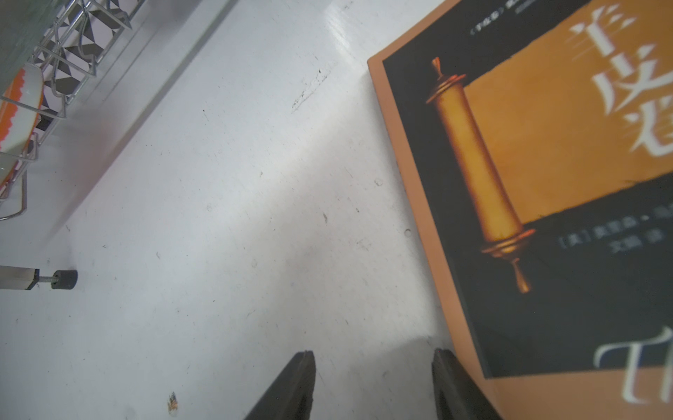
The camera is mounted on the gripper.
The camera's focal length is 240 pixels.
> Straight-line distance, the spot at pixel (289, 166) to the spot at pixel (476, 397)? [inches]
about 5.3 in
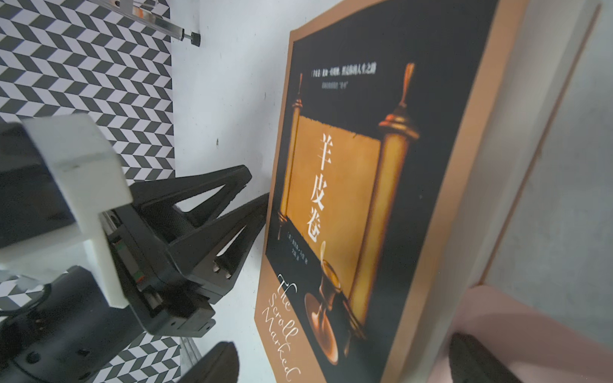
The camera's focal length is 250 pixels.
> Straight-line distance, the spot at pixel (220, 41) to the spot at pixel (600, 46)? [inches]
about 12.8 in
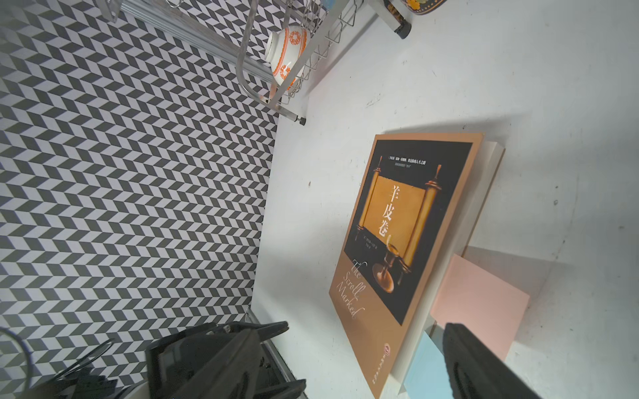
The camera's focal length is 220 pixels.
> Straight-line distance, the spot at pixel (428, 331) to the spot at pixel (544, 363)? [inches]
about 2.8 in
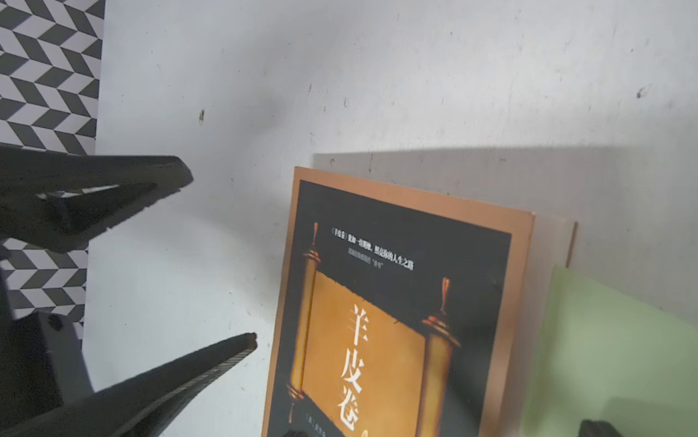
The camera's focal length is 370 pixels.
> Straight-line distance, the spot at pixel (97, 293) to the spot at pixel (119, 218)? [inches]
about 17.3 in
